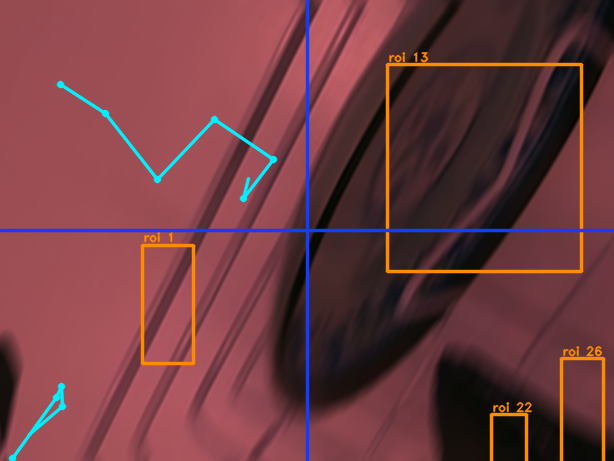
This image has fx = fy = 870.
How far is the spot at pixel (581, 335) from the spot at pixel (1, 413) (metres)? Around 0.209 meters
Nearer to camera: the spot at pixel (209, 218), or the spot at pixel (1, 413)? The spot at pixel (1, 413)
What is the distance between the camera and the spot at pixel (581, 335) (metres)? Around 0.295 meters
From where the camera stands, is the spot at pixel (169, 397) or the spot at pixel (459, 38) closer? The spot at pixel (459, 38)
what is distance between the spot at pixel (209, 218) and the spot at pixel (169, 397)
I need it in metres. Around 0.074 meters
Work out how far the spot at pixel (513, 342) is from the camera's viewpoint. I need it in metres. Around 0.301 meters
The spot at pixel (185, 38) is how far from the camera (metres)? Around 0.312 meters
